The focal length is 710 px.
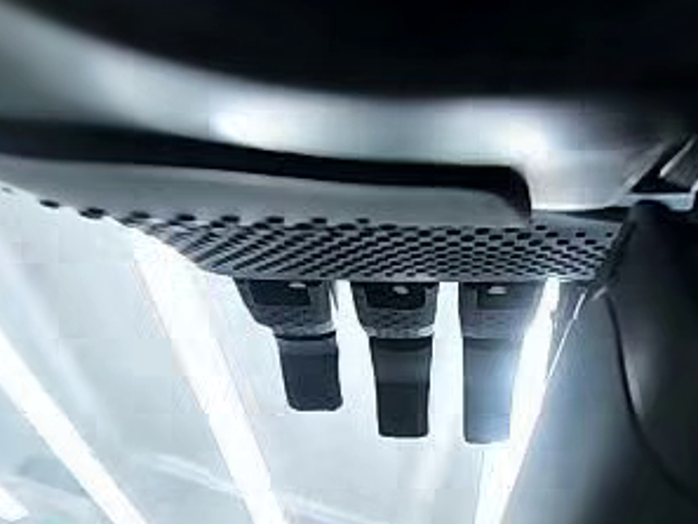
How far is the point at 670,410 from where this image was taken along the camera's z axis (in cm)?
4.9

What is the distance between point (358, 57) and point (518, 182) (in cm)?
1.7

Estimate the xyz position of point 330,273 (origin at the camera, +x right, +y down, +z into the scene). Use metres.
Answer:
(-0.002, 0.002, 0.104)

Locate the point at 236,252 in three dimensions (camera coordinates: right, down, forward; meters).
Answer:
(-0.013, -0.001, 0.094)

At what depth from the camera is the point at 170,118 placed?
0.058 m

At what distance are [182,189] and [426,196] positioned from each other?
21mm

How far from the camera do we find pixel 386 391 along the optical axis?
0.181 metres

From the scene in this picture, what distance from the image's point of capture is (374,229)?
78 mm

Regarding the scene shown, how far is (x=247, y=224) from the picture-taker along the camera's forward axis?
0.075 m

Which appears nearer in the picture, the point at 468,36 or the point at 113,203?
the point at 468,36

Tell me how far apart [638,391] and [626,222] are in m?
0.017

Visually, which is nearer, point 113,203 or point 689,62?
point 689,62

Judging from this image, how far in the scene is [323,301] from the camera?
0.136 m

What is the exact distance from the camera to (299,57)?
52mm

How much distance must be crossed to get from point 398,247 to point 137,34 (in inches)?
1.69

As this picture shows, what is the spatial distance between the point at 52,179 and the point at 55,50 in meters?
0.014

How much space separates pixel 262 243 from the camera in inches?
3.47

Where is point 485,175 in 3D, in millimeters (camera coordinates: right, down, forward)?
(11, -7, 59)

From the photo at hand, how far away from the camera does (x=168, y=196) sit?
0.221 feet

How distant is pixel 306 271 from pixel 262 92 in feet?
0.163
